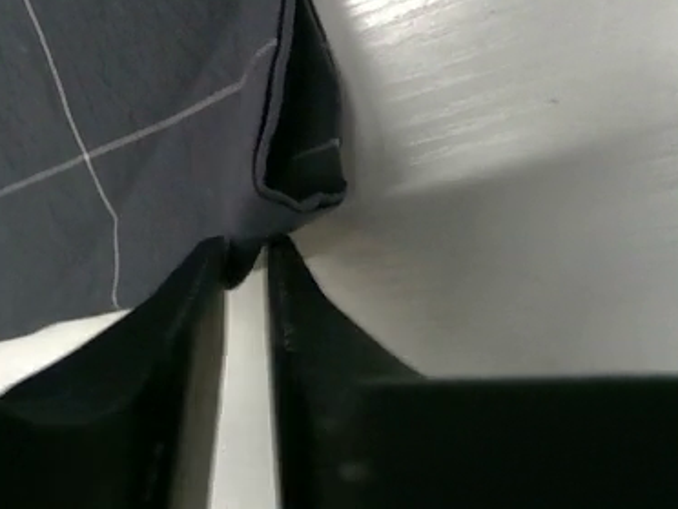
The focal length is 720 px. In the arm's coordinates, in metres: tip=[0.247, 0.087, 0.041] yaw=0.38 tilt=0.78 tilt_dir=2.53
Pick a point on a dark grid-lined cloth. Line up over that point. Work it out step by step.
Dark grid-lined cloth: pixel (6, 59)
Going straight down, the gripper lands at: (248, 248)
Offset right in the picture ≈ -0.080 m
Offset up in the picture ≈ 0.035 m
Picture right, in the arm's axes = (cos(yaw), sin(yaw)) = (cos(0.38), sin(0.38)) = (0.929, 0.371)
Picture up, in the arm's axes = (-sin(yaw), cos(yaw)) = (-0.371, 0.929)
Move = offset right × picture right + offset up × picture up = -0.080 × (0.929, 0.371) + 0.035 × (-0.371, 0.929) = (-0.087, 0.003) m
New position = tip + move = (0.247, 0.087) + (-0.087, 0.003) = (0.160, 0.090) m
Length of the move = √((-0.087)² + 0.003²) = 0.087 m
Lined up before the move (within 0.02 m)? 0.087 ≥ 0.02, so no
